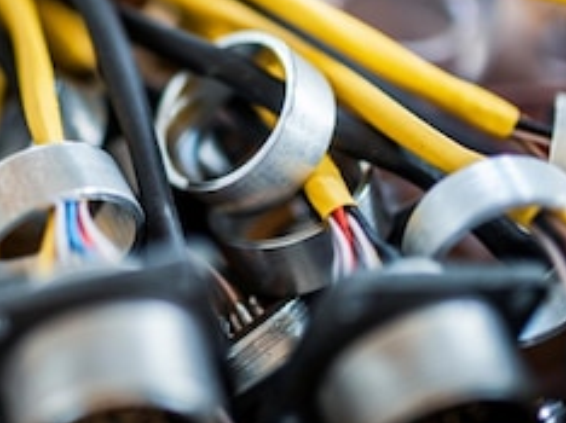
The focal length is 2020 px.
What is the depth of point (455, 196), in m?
0.282
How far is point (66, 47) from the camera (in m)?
0.350
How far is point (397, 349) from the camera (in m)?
0.257
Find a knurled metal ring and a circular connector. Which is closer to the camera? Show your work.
Knurled metal ring: at (489, 201), depth ≈ 27.8 cm
Circular connector: at (110, 392), depth ≈ 24.6 cm
Depths: 24.6 < 27.8
Answer: circular connector
